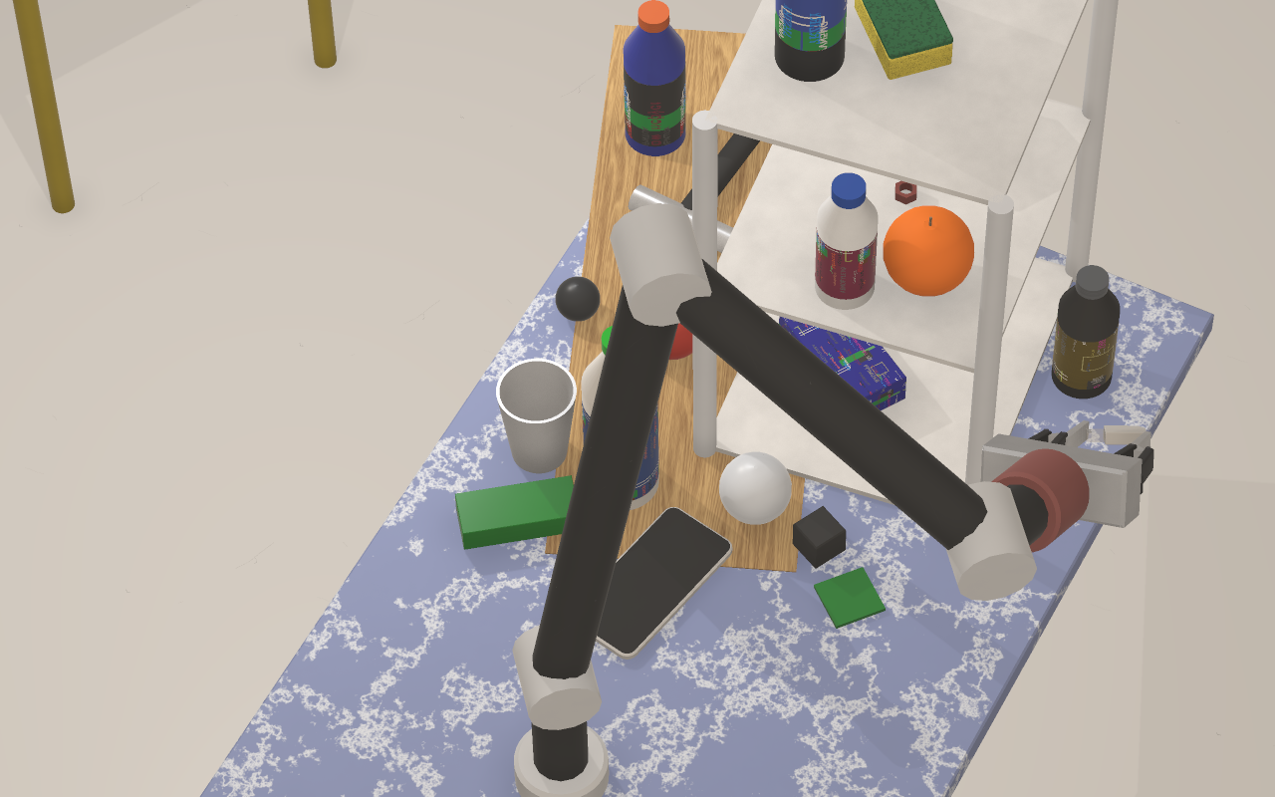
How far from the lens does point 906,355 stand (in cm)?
421.7

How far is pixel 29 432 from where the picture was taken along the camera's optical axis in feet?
17.005

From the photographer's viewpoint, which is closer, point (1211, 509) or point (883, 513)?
point (883, 513)

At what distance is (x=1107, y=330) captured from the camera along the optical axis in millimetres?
4114

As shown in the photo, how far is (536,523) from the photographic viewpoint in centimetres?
408.8

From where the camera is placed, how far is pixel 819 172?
4044 millimetres

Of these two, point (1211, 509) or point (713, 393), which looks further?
point (1211, 509)

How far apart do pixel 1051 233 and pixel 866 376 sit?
122.3cm

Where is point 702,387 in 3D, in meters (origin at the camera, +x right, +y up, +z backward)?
(0.059, 0.010, -4.068)

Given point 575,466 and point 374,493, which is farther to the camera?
point 374,493

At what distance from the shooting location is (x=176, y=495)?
5129 mm

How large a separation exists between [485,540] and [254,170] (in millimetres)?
1412

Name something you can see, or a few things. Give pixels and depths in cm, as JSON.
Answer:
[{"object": "ball", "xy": [578, 299], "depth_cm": 422.1}, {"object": "block", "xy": [513, 512], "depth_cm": 409.2}]

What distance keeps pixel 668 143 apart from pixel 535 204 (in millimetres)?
1024

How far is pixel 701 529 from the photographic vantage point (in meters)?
4.101

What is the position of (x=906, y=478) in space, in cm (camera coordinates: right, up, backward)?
(20.7, -6.2, -343.2)

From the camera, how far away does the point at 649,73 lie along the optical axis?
4.269 m

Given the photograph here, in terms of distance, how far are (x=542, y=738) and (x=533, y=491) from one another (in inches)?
12.46
